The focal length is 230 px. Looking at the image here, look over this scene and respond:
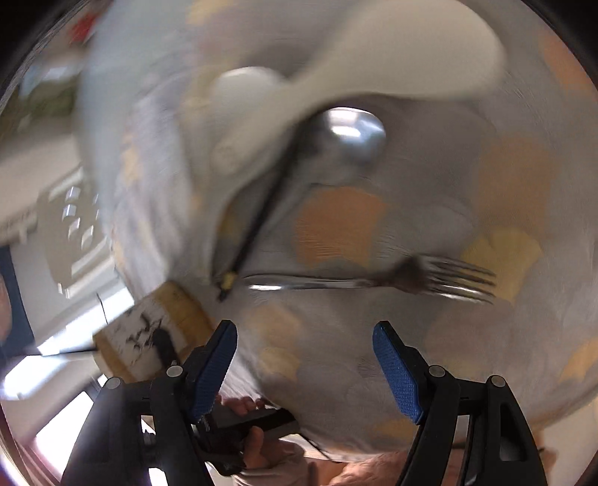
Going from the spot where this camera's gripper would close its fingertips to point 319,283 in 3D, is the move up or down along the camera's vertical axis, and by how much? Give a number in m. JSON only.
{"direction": "up", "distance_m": 0.025}

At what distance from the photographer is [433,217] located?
9.4 cm

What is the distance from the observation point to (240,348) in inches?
8.87

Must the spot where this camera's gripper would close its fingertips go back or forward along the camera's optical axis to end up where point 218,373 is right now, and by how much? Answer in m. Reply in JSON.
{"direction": "back", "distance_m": 0.046}

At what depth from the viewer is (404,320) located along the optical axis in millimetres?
125

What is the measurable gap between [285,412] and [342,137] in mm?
290

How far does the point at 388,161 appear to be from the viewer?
0.306ft

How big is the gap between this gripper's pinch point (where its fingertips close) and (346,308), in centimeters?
3.1

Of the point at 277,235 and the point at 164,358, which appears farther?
the point at 164,358

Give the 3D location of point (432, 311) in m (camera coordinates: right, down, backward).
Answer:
(0.076, 0.027, -0.114)

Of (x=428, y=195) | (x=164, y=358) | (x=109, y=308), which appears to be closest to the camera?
(x=428, y=195)

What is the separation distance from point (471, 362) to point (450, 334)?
0.111 feet

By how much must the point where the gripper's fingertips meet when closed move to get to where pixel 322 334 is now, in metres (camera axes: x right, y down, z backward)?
(0.015, 0.014, -0.031)

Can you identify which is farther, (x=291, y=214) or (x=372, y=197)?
(x=291, y=214)

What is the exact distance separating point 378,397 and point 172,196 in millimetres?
246

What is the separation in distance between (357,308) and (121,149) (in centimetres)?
30.0

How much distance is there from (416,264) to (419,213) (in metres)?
0.027

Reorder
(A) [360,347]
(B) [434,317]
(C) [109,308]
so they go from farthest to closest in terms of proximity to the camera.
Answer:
(C) [109,308], (A) [360,347], (B) [434,317]

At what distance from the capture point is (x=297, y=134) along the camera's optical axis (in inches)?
4.16

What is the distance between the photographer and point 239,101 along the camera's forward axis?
107 mm

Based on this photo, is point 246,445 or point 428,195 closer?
point 428,195

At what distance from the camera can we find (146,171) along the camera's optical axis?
17.5cm

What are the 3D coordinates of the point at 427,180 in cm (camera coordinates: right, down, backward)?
(5.8, -3.9, -8.9)

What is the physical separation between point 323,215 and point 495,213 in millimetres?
91

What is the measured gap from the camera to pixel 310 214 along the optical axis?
12.4cm

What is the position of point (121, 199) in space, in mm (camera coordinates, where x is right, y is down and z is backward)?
(-232, -86, -225)

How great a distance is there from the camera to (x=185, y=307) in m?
0.216
